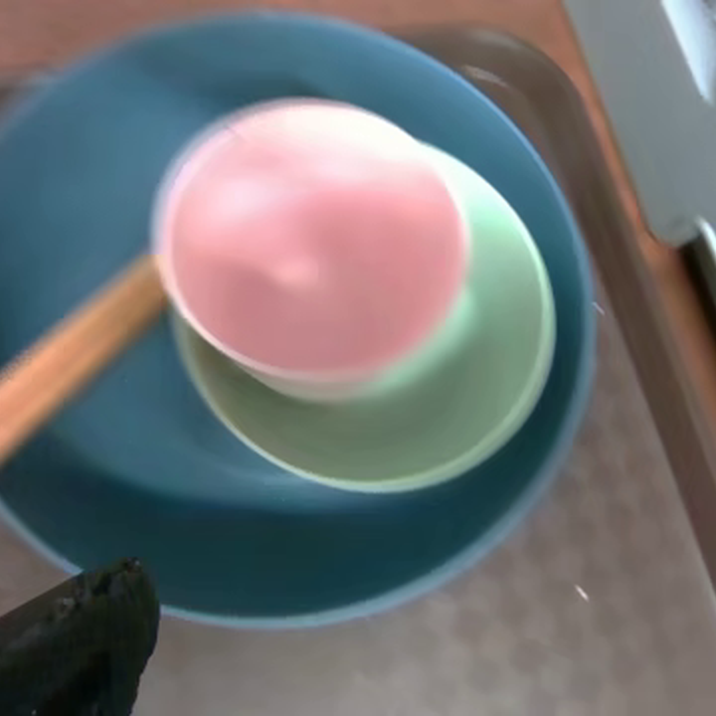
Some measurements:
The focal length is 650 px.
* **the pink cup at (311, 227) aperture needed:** 77 millimeters
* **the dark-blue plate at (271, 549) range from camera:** 210 millimeters
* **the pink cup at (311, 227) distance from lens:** 172 millimeters
